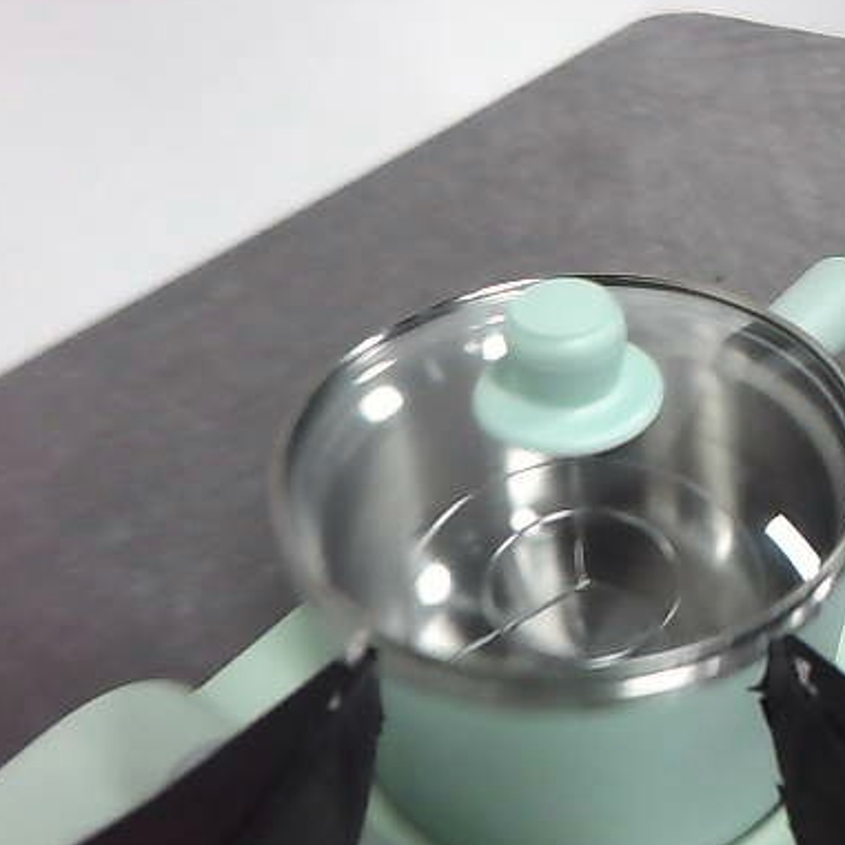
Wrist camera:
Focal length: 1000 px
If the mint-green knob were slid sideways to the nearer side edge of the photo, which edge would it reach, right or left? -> right
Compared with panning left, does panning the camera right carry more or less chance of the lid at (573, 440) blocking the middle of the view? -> more
